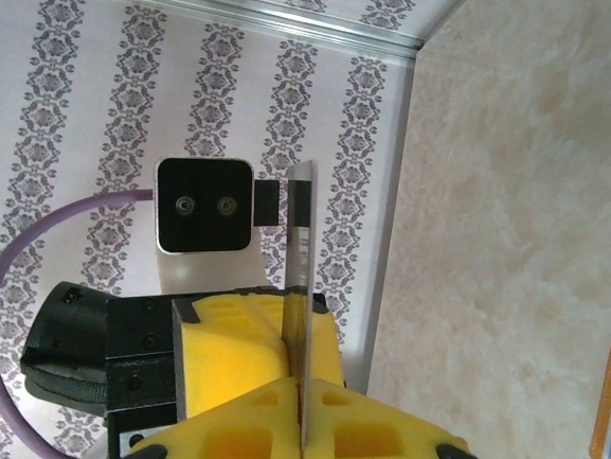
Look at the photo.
sensor-to-spot at (76, 162) distance: 69.0 cm.
the spot at (402, 442) distance from lens: 6.4 cm.
real distance the spot at (402, 442) to the spot at (205, 88): 74.9 cm.
the spot at (227, 441) camera range: 6.9 cm.
